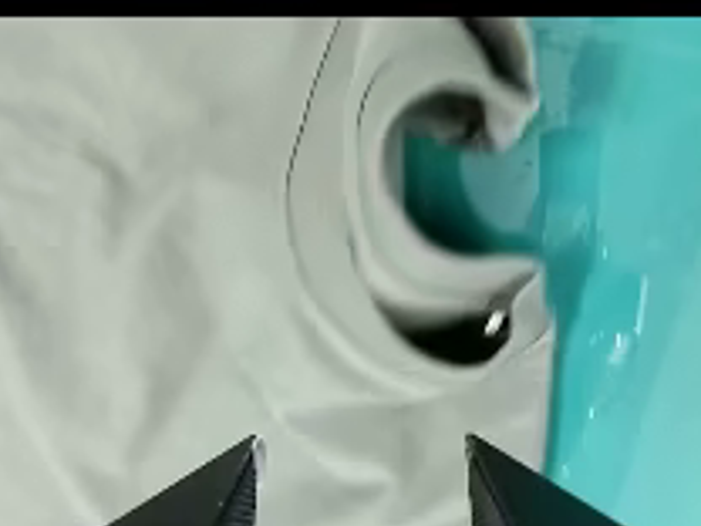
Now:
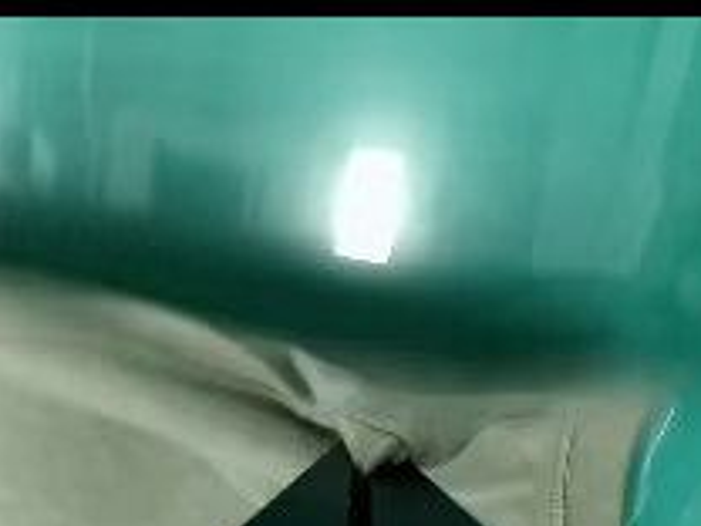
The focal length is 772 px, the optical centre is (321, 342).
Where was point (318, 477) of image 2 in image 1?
on the gripper
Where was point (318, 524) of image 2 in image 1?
on the gripper
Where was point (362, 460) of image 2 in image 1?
on the gripper
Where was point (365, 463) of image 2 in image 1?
on the gripper
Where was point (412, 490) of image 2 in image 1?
on the gripper
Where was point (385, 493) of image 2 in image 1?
on the gripper
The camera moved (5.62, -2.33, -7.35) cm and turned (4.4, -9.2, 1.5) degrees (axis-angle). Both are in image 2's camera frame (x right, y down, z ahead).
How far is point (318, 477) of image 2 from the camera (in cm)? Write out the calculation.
Match in image 1: it moves with the camera, so can't triangulate
Depth ≈ 14.3 cm
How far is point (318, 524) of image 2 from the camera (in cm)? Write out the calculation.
Match in image 1: it moves with the camera, so can't triangulate
Depth ≈ 12.2 cm
